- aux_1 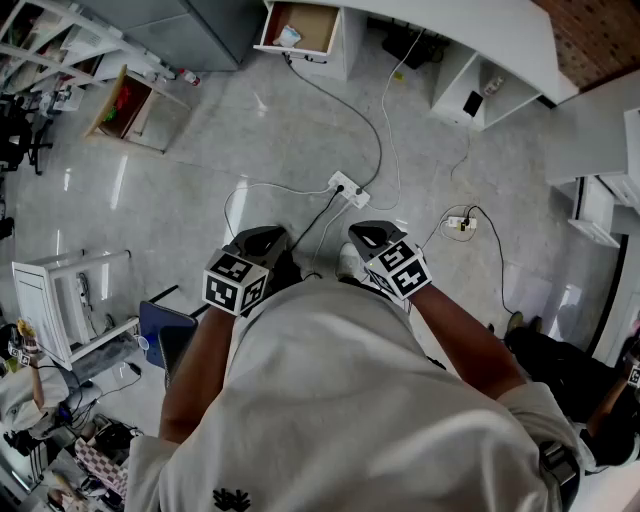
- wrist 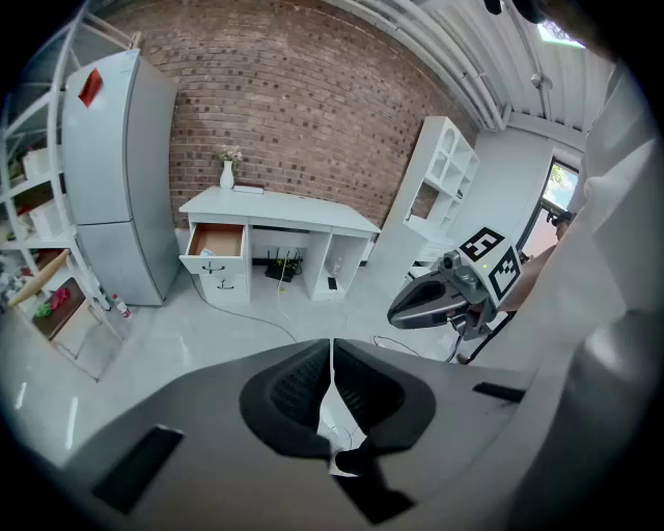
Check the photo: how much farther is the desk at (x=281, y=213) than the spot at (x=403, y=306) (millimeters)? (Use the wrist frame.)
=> 734 millimetres.
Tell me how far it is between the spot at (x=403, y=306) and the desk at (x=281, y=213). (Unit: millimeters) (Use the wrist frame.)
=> 939 millimetres.
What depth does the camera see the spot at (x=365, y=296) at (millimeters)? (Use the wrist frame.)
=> 1809 millimetres.
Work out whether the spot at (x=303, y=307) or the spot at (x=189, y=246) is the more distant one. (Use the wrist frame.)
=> The spot at (x=303, y=307).
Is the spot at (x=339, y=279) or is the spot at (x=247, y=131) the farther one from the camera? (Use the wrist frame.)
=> The spot at (x=339, y=279).
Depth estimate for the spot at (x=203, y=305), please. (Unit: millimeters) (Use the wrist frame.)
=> 1068 millimetres.
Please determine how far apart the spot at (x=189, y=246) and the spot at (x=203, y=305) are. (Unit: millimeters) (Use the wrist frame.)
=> 647 millimetres.
